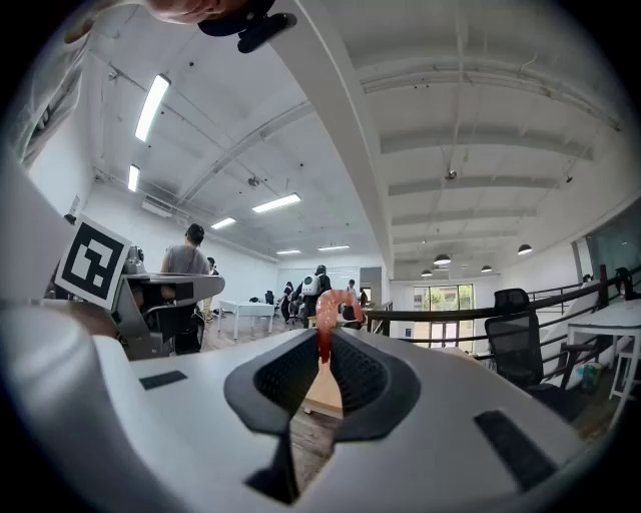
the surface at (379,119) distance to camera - 1.87 metres
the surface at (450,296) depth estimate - 5.56 metres
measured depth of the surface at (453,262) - 5.72 metres
